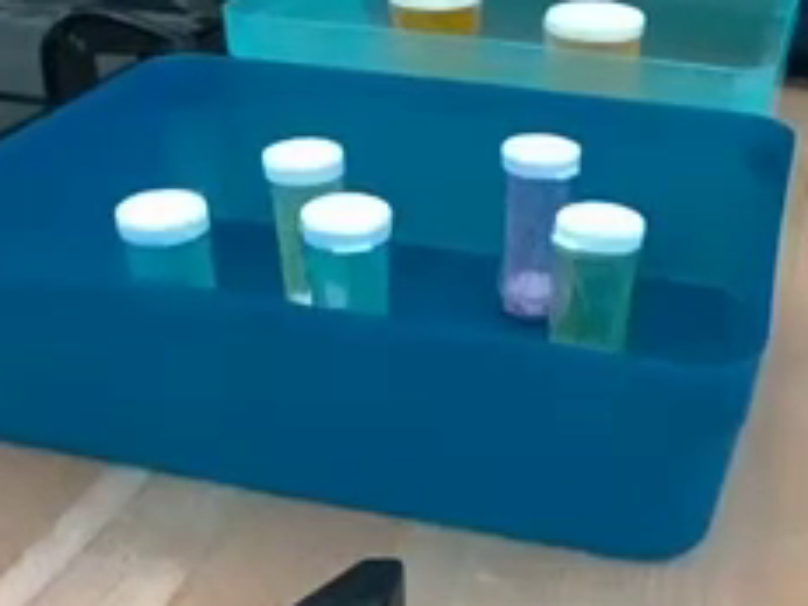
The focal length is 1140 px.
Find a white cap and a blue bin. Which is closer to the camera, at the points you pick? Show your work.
White cap: pixel (162, 218), depth ≈ 33.8 cm
Blue bin: pixel (417, 415), depth ≈ 30.0 cm
Comparison: 30.0 < 33.8
Closer: blue bin
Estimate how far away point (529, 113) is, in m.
0.433
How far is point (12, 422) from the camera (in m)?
0.342
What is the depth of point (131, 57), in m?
0.588
